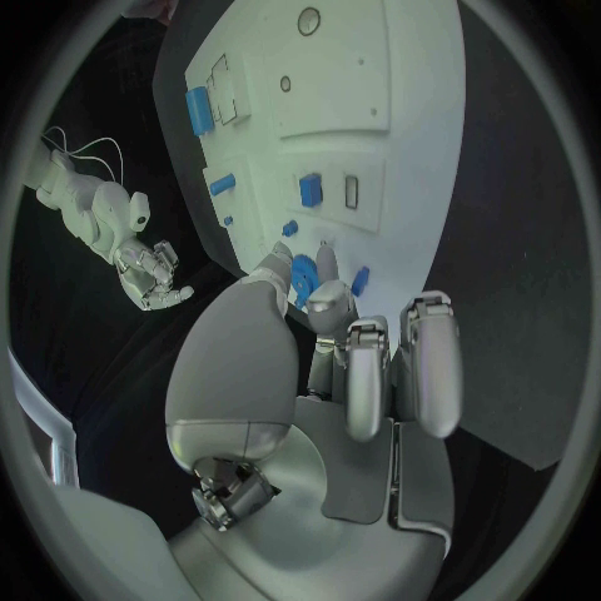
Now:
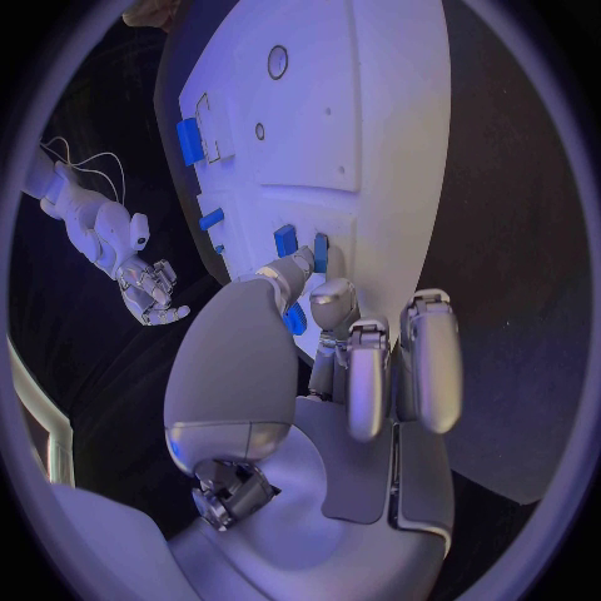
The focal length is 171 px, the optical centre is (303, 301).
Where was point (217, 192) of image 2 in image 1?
[227, 159]
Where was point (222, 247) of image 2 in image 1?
[230, 219]
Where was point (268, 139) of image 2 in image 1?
[294, 90]
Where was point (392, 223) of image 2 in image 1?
[421, 161]
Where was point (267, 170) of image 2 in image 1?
[291, 121]
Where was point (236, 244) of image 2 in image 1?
[246, 212]
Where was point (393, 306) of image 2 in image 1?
[422, 248]
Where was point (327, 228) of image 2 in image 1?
[356, 170]
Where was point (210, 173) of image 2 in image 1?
[221, 140]
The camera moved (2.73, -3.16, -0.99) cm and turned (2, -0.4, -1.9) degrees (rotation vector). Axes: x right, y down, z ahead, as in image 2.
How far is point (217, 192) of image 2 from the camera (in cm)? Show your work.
In image 1: (227, 159)
Lens distortion: too large to triangulate
Estimated depth: about 22.2 cm
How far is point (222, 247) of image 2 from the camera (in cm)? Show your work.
In image 1: (230, 219)
Lens distortion: too large to triangulate
Estimated depth: about 28.5 cm
